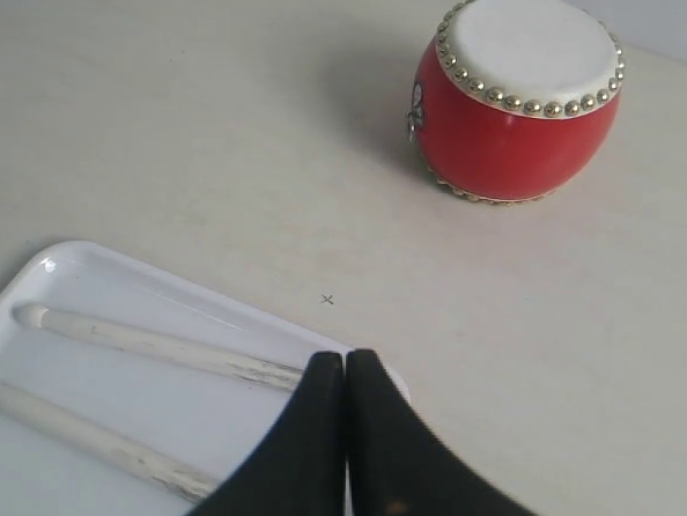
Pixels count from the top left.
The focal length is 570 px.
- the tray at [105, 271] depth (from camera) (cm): 37.9
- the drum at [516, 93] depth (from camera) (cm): 34.4
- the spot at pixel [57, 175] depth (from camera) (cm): 42.1
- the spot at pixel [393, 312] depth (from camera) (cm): 37.6
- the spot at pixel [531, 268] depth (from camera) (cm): 39.8
